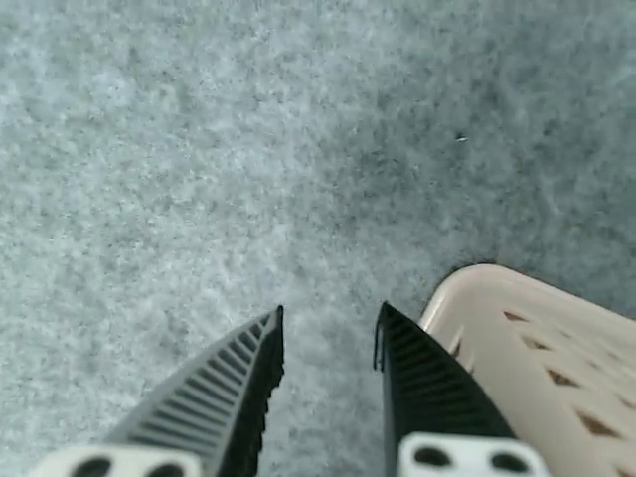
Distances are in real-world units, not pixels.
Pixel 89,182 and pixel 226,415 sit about 11 centimeters from each other.
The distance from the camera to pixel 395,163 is 16 centimeters.
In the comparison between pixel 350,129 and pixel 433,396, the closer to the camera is pixel 433,396.
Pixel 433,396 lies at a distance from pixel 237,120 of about 11 centimeters.
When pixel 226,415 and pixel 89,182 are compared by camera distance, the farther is pixel 89,182.
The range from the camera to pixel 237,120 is 16 centimeters.
